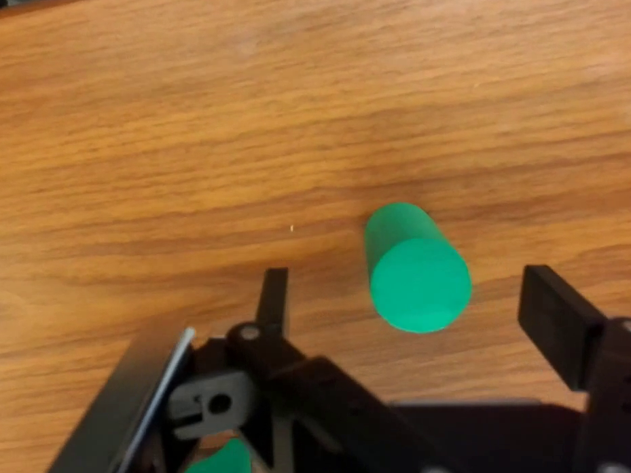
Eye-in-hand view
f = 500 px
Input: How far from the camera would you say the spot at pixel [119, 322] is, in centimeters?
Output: It's roughly 23 centimeters from the lens.
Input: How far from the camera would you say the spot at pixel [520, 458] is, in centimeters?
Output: It's roughly 8 centimeters from the lens.
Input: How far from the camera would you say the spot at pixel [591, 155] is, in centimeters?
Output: It's roughly 20 centimeters from the lens.
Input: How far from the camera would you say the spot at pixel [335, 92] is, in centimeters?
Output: It's roughly 20 centimeters from the lens.
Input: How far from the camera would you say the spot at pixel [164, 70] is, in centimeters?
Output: It's roughly 20 centimeters from the lens.
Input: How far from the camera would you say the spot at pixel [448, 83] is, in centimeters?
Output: It's roughly 20 centimeters from the lens.
